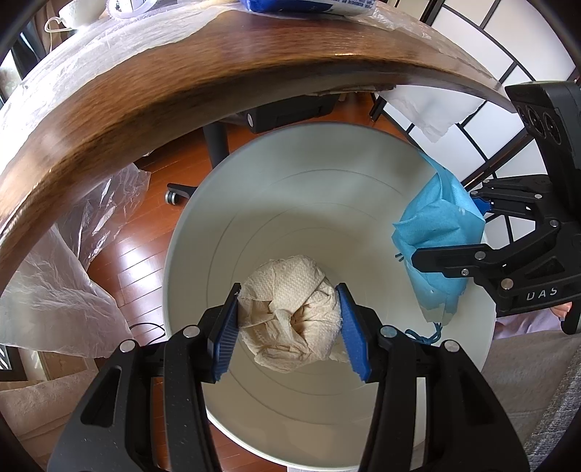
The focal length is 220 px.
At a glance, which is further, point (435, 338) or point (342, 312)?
point (435, 338)

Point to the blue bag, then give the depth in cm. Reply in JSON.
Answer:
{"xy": [441, 225], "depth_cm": 12.0}

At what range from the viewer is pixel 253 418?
115mm

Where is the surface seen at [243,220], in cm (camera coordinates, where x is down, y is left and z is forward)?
(-1.3, 3.5, 17.2)

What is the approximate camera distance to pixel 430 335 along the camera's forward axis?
0.20 meters

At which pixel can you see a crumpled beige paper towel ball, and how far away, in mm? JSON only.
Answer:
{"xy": [290, 312], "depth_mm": 102}

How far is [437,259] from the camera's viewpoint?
0.11m

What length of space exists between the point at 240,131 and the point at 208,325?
1.18 m

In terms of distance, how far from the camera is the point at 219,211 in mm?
153

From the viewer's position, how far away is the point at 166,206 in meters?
0.89

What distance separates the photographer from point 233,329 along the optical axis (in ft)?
0.31

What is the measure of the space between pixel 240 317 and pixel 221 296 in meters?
0.07

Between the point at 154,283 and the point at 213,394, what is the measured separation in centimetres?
83.7

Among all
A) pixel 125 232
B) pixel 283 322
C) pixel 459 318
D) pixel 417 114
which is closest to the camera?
pixel 283 322

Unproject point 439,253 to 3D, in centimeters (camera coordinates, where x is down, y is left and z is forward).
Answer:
(1.0, -9.0, 11.1)

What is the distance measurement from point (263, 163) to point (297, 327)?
0.12 metres

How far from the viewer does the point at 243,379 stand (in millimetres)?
151

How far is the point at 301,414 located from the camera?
0.14m

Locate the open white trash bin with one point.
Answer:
(290, 203)

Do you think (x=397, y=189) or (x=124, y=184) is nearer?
(x=397, y=189)
